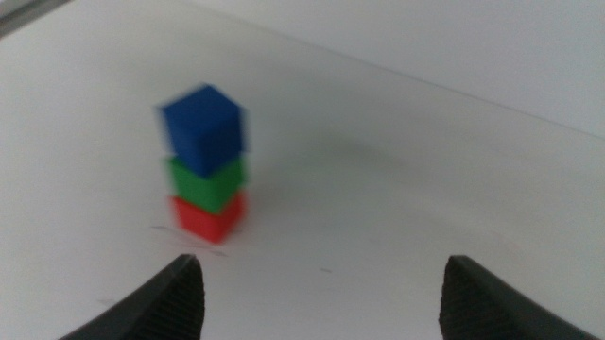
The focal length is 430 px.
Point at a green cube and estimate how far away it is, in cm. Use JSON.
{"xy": [209, 192], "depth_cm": 36.7}
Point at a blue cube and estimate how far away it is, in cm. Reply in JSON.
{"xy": [202, 116], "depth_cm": 34.0}
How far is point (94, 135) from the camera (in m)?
0.55
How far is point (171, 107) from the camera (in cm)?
34.7
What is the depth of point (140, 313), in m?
0.08
